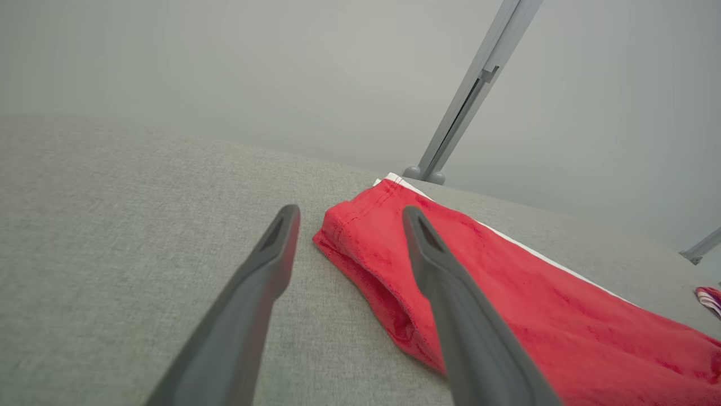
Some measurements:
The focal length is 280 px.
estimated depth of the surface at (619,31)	20.2 inches
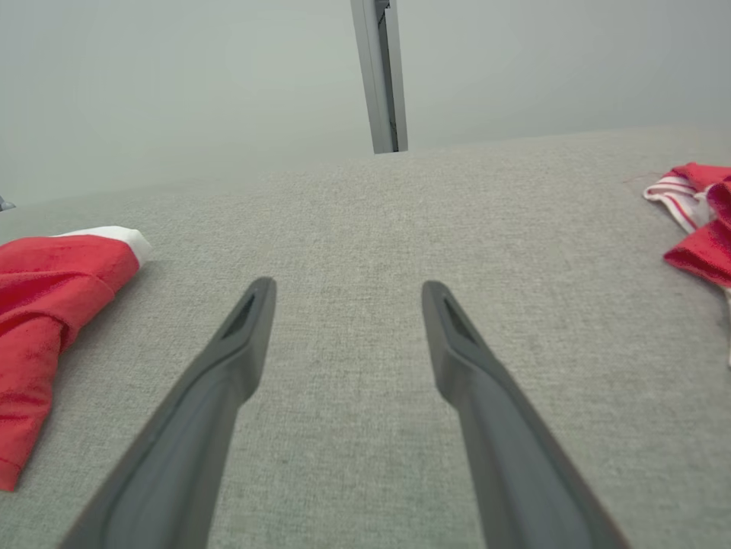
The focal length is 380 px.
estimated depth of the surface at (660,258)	7.8 inches
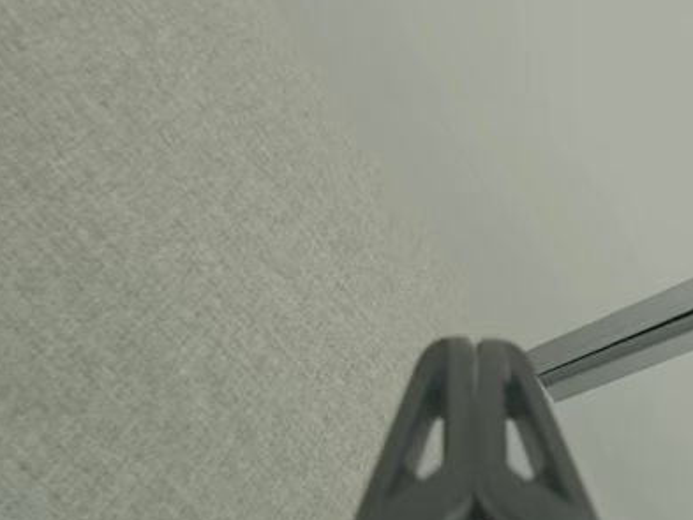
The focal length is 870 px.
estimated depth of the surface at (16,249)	8.4 inches
